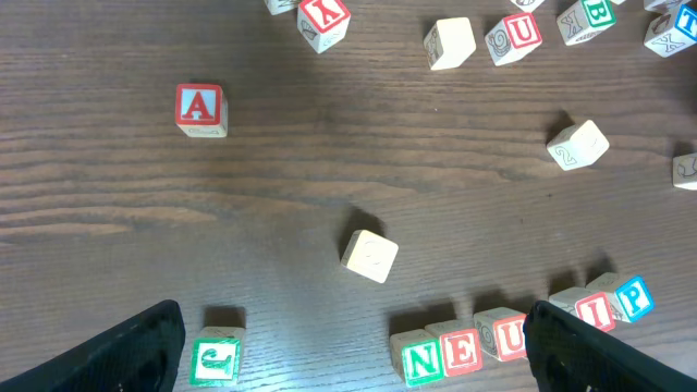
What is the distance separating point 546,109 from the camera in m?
0.331

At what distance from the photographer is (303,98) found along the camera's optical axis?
11.47 inches

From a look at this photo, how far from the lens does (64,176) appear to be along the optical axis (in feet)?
0.831

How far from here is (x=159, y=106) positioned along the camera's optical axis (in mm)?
271

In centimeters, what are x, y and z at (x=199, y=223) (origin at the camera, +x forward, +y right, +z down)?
(26.6, -11.4, 2.0)

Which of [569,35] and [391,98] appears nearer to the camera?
[391,98]

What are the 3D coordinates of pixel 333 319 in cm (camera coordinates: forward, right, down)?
(27.5, -1.3, 9.6)

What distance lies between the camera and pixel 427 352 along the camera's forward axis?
0.251 meters

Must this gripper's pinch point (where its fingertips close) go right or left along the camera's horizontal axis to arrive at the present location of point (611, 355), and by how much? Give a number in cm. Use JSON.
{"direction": "right", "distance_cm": 4.7}

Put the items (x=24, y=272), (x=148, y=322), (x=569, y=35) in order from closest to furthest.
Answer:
(x=148, y=322) < (x=24, y=272) < (x=569, y=35)

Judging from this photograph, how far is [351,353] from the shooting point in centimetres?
27.4

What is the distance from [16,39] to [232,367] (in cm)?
28.5

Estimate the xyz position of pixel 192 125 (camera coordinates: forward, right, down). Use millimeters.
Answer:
(241, -109, -49)

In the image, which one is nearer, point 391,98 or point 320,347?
point 320,347

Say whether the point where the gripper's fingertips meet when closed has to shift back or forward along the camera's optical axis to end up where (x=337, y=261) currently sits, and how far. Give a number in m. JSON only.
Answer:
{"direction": "forward", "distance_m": 0.185}

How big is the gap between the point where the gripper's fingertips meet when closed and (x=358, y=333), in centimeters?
19.6

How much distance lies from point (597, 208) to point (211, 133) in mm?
346

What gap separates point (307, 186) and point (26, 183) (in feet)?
0.653

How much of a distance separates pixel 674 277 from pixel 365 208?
0.309 meters

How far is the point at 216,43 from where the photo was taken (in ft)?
0.932

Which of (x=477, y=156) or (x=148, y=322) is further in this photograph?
(x=477, y=156)

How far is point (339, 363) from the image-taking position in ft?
0.892

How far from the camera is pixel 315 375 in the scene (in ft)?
0.878

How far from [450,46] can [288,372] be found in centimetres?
28.7

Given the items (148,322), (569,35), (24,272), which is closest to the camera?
(148,322)

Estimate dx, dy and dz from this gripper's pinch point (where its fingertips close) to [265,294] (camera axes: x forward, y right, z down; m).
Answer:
(0.173, -0.064, 0.041)

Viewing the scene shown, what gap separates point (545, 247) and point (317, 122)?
22.9cm
